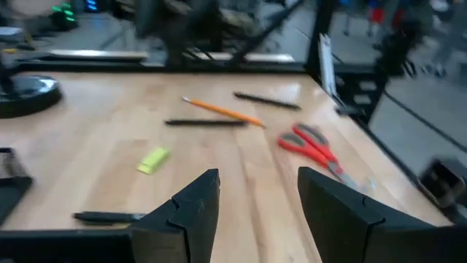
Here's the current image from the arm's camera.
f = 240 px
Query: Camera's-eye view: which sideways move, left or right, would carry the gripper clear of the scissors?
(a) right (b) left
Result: (b)
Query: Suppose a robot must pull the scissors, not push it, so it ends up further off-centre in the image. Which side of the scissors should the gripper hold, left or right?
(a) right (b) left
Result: (a)
